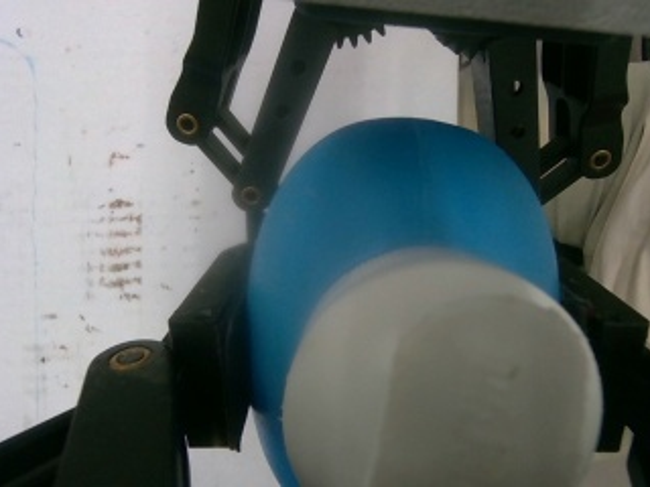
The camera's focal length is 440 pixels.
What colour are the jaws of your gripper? The jaws of my gripper are black.
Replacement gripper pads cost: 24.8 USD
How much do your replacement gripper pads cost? The replacement gripper pads cost 24.8 USD.
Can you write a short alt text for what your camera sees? A black robotic gripper holds a rounded blue object with a white end in front of a pale, marked surface.
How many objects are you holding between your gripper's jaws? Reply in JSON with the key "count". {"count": 1}
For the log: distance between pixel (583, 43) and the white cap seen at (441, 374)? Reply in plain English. Close to 7.8 cm.
